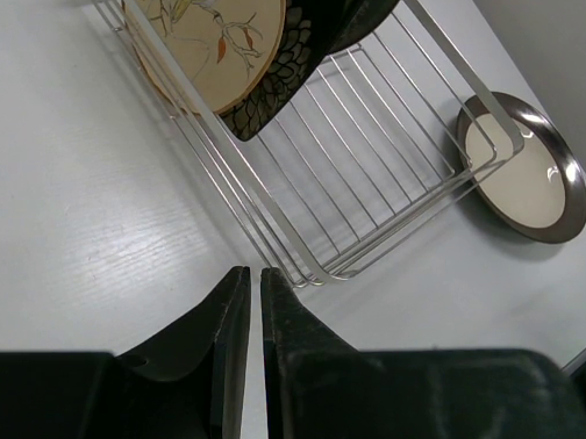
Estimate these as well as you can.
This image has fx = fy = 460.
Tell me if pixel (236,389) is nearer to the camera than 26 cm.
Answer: yes
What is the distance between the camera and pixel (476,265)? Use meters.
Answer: Looks like 0.545 m.
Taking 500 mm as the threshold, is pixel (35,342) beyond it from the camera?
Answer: no
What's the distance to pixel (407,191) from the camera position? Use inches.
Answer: 21.3 in, roughly.
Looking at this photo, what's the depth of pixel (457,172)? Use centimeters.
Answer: Pixel (457,172) sits about 58.7 cm away.
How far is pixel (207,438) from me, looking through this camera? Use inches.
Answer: 2.8 in.
